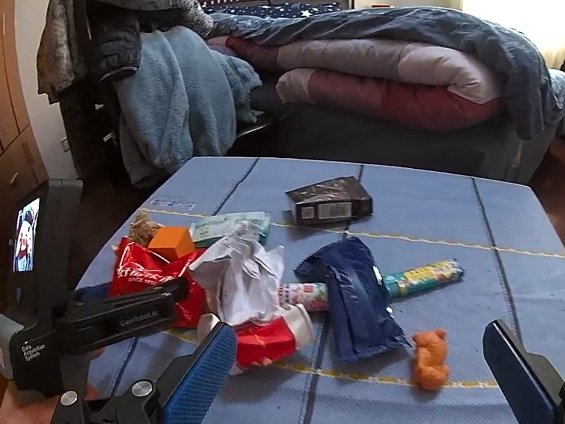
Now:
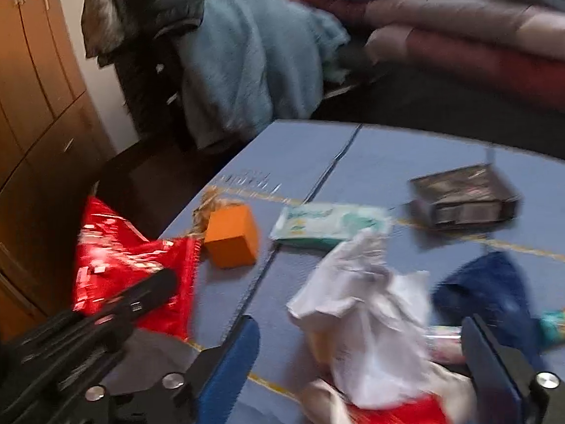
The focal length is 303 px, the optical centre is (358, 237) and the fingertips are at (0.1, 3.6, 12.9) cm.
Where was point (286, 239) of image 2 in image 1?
[197, 241]
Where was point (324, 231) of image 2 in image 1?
[222, 232]
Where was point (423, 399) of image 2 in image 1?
[274, 319]
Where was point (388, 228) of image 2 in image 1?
[266, 226]
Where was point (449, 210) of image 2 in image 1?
[310, 209]
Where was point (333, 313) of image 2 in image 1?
[213, 267]
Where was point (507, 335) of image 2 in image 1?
[355, 291]
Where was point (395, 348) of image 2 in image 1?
[258, 291]
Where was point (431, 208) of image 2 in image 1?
[296, 208]
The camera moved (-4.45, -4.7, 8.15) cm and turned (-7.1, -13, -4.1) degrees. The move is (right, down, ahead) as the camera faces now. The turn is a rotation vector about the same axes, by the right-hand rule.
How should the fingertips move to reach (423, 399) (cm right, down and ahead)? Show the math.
Match in image 1: (274, 319)
Lens distortion: too large to triangulate
Estimated depth ~ 12.4 cm
Right of the camera ~ 3.1 cm
Down from the camera ~ 7.5 cm
Offset = (right, down, depth) - fingertips = (3.1, 7.5, 12.4) - (0.1, 3.6, 12.9) = (3.0, 3.9, -0.5) cm
Between the fingers? no
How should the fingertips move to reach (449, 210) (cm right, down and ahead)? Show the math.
Match in image 1: (310, 209)
Lens distortion: small
With the camera's turn undone = (310, 209) rotated by (7.1, 13, 4.1) degrees = (382, 170)
Parallax in x = 382 - 449 = -67 px
Pixels from centre = 382 - 358 = 24 px
Depth = (focal length * move right - pixels from centre * move ahead) / parallax = (303 * (-4.45) - 24 * 8.15) / (-67) = (-1348.35 - 195.6) / (-67) = -1543.95 / (-67) = 23.0 cm
Right of the camera ~ 7.3 cm
Down from the camera ~ -2.1 cm
Offset = (right, down, depth) - fingertips = (7.3, -2.1, 23.0) - (0.1, 3.6, 12.9) = (7.2, -5.7, 10.1) cm
Between the fingers? no
